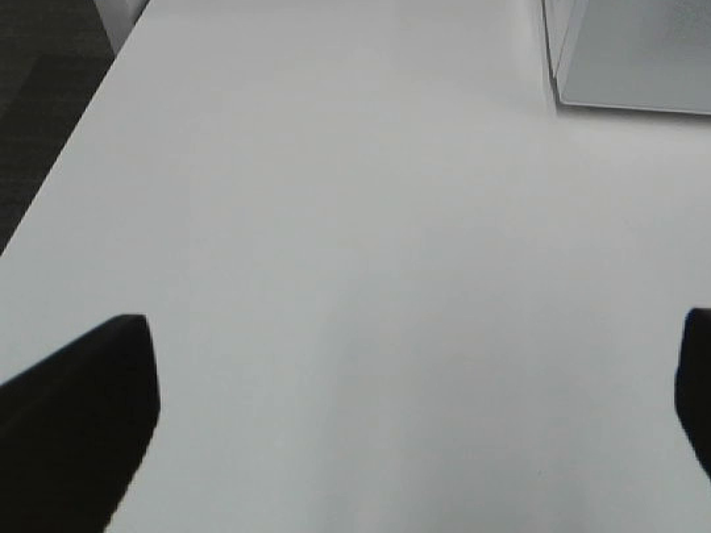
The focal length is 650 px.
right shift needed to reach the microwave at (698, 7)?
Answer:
yes
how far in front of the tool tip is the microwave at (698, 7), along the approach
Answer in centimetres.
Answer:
around 35.1 centimetres
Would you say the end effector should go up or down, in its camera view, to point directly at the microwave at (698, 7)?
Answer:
up
